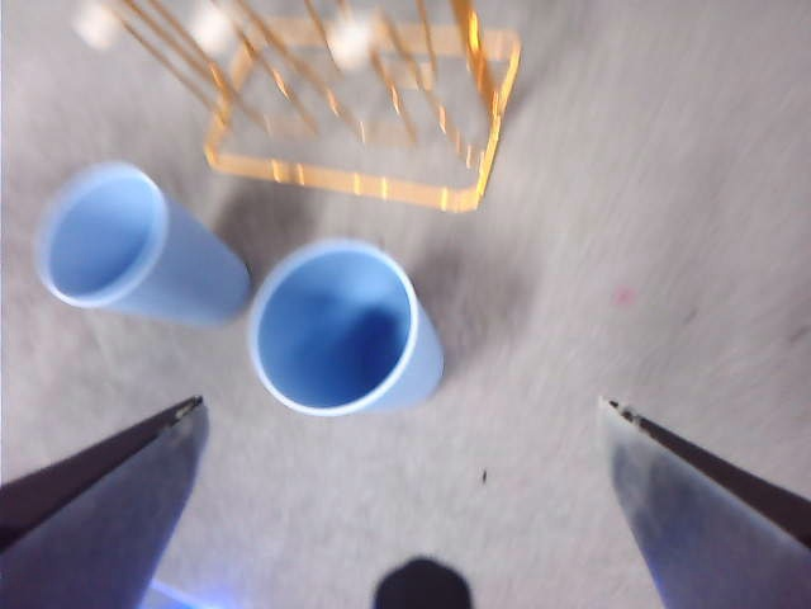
(1) the 3d offset from hand to the rack @ (370, 185) in hand frame
Give it in cm.
Solution: left: 3.1 centimetres; up: 0.4 centimetres; forward: 28.8 centimetres
